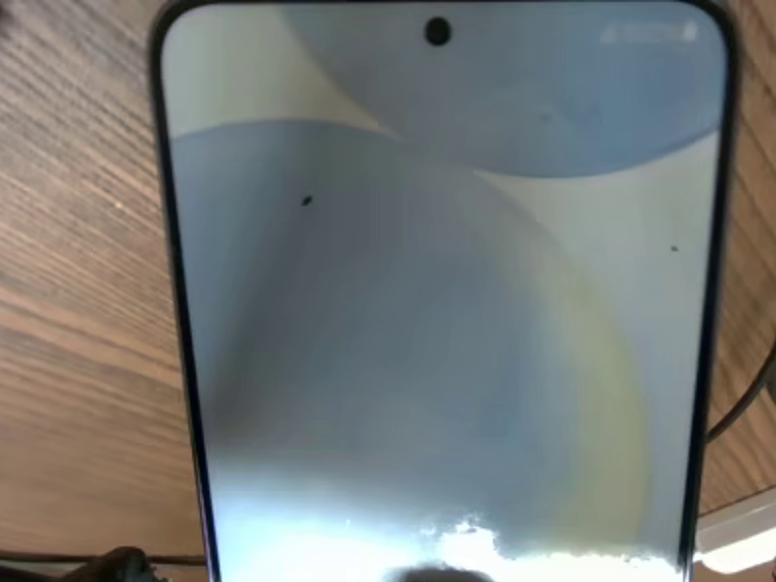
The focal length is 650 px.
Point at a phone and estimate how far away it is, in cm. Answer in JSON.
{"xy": [444, 161], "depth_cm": 7.6}
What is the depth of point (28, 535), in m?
0.31
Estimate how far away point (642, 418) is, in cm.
8.6
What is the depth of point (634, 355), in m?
0.08
